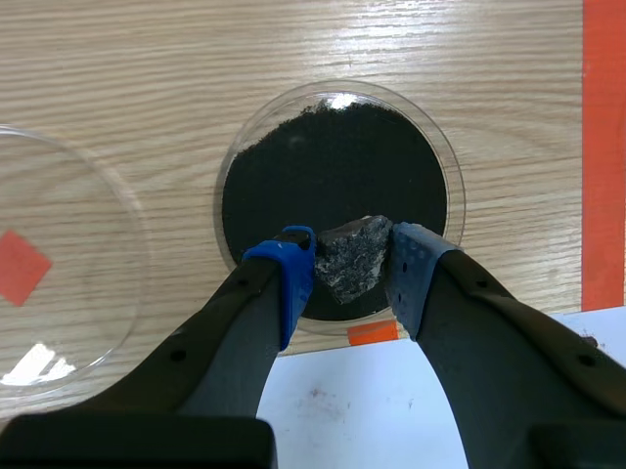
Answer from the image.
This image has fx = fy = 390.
To fit around the rough grey-black mineral at (352, 258), the fingers should spread 2.3 centimetres.
Along the camera's viewing axis, the rough grey-black mineral at (352, 258) is 13.2 centimetres out.
